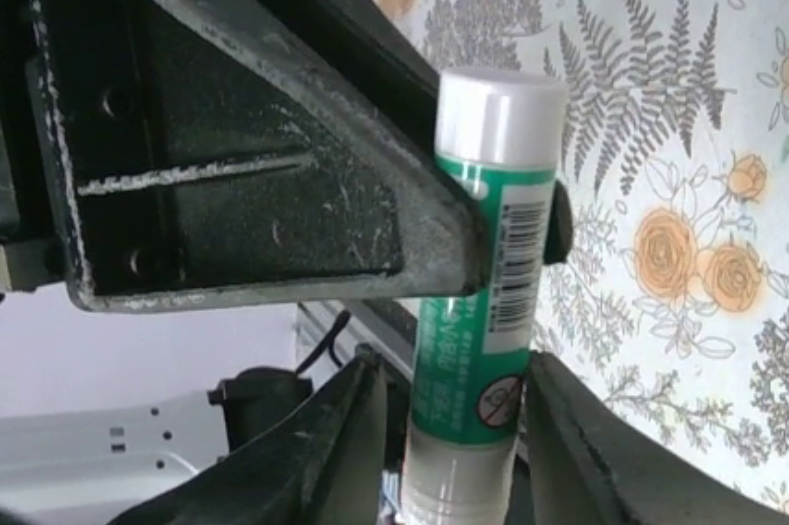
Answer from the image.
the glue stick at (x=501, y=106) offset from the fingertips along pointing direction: 0.4 inches
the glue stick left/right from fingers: right: 0.3 inches
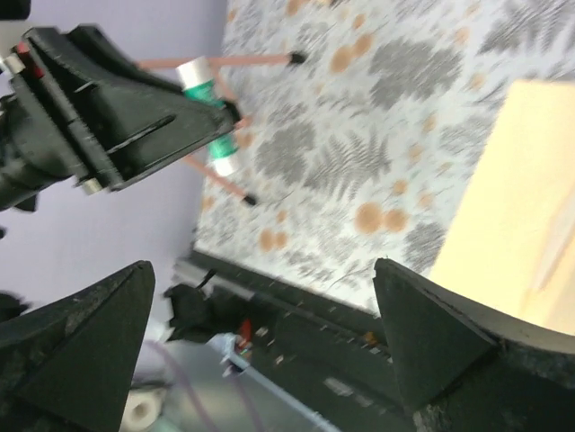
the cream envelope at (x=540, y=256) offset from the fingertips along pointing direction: 4.3 inches
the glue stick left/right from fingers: left: 1.6 inches
